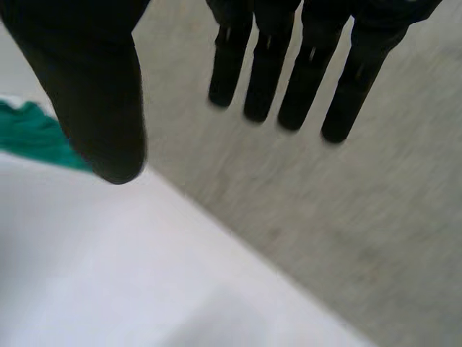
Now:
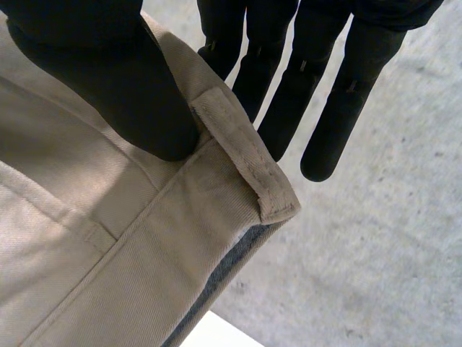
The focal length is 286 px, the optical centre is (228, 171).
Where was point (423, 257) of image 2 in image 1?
[436, 226]
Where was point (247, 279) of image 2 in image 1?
[281, 229]
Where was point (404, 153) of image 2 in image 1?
[432, 134]
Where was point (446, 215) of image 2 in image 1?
out of view
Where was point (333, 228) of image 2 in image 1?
[359, 194]
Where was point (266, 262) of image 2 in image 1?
[299, 216]
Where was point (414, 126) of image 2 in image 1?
[445, 110]
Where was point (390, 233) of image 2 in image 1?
[409, 203]
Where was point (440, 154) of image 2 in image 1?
out of view
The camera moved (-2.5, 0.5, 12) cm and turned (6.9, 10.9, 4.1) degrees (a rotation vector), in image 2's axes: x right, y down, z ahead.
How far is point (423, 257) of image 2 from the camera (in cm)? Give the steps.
In image 1: (436, 226)
Lens distortion: small
Corrected for the turn = (436, 226) rotated by (-6.9, -10.9, -4.1) degrees = (370, 242)
Disparity in x = 370 - 423 = -53 px
Pixels from centre = 370 - 228 = 142 px
Depth = (focal length · move right - pixels from centre · move ahead) / disparity = (286 · (-2.5) - 142 · 12) / (-53) = (-715 - 1704) / (-53) = -2419 / (-53) = 45.6 cm
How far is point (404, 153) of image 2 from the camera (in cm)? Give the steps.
In image 1: (432, 134)
Lens distortion: small
Corrected for the turn = (432, 134) rotated by (-6.9, -10.9, -4.1) degrees = (356, 160)
Disparity in x = 356 - 404 = -48 px
Pixels from centre = 356 - 228 = 128 px
Depth = (focal length · move right - pixels from centre · move ahead) / disparity = (286 · (-2.5) - 128 · 12) / (-48) = (-715 - 1536) / (-48) = -2251 / (-48) = 46.9 cm
